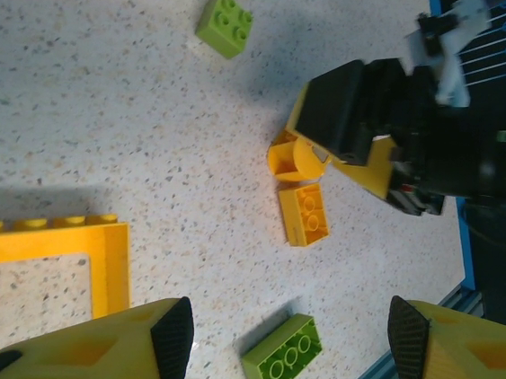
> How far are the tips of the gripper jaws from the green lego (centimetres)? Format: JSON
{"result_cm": 19.4}
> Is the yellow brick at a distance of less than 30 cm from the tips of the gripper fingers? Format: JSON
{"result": true}
